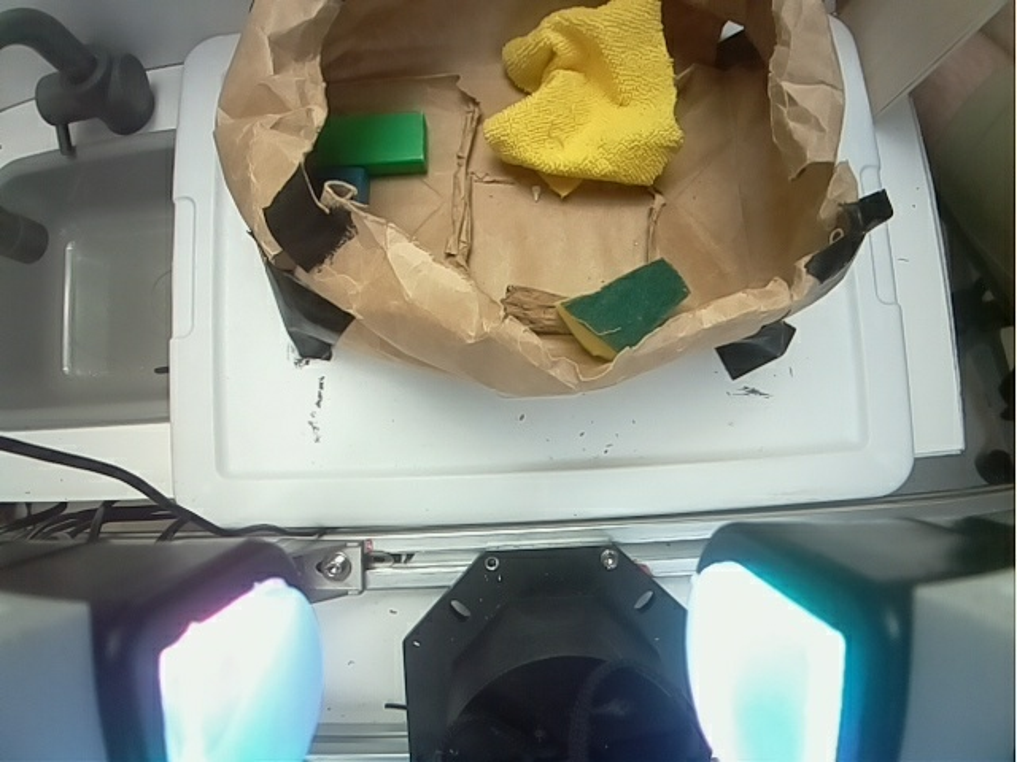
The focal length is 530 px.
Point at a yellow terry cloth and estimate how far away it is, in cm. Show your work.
Location: (595, 67)
Edges: (504, 109), (674, 86)
Size in pixels = sqrt((674 - 504)^2 + (109 - 86)^2) = 172 px
Actual size ≈ 8.6 cm
Depth = focal length * actual size / size in pixels = 530 * 8.6 / 172 = 26.5 cm
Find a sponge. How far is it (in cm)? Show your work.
Location: (612, 318)
Edges: (575, 336), (684, 281)
Size in pixels = sqrt((684 - 575)^2 + (336 - 281)^2) = 122 px
Actual size ≈ 6.0 cm
Depth = focal length * actual size / size in pixels = 530 * 6.0 / 122 = 26.1 cm
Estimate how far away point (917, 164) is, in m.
0.294
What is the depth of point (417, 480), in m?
0.287
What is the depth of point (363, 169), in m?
0.286
